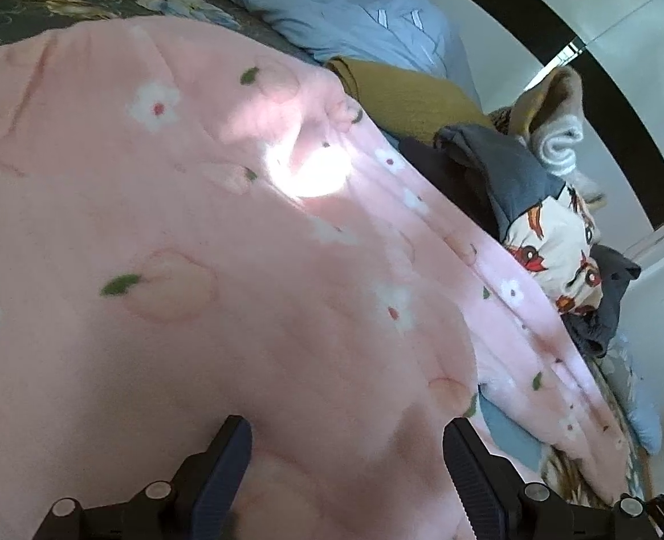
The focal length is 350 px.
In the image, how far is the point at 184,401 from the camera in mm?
106

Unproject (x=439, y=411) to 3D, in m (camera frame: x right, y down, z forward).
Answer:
(0.054, 0.069, 0.158)

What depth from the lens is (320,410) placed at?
130 millimetres

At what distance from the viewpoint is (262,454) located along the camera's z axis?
0.362 ft

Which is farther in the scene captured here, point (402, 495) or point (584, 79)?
point (584, 79)

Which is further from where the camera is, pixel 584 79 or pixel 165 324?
pixel 584 79

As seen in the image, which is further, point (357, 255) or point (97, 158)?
point (357, 255)

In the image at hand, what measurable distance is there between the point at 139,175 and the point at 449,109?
0.503 m

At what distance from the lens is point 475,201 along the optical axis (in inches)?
17.51

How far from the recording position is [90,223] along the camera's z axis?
120 millimetres

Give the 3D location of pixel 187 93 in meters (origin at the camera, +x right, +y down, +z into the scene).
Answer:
(-0.086, -0.110, 0.180)

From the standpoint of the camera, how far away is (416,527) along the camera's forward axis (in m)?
0.120

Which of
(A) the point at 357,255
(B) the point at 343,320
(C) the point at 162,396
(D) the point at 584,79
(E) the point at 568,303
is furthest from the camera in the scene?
(D) the point at 584,79

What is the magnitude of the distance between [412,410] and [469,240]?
9.37 inches

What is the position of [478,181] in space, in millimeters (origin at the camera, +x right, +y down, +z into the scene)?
(190, -123, 427)

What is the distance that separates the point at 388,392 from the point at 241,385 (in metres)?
0.067

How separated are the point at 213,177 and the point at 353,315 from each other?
10.3cm

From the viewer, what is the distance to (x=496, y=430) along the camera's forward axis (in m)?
0.224

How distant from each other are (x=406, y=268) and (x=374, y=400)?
105 millimetres

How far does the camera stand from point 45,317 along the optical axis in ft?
0.294

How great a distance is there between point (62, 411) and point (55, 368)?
15 millimetres

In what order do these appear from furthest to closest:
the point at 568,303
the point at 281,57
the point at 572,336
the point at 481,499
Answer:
the point at 572,336 → the point at 568,303 → the point at 281,57 → the point at 481,499

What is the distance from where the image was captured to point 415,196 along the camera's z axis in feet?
1.115
